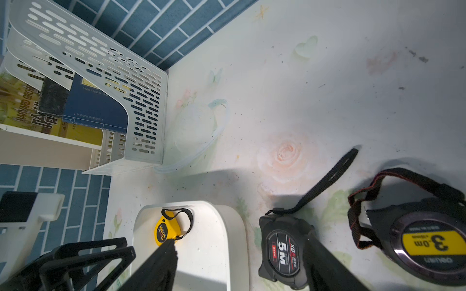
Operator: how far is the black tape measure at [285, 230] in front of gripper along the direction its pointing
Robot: 6.8 centimeters along the approach axis.
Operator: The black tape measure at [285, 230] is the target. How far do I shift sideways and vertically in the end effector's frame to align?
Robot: Move the gripper 5.6 centimeters to the right and 7.2 centimeters down.
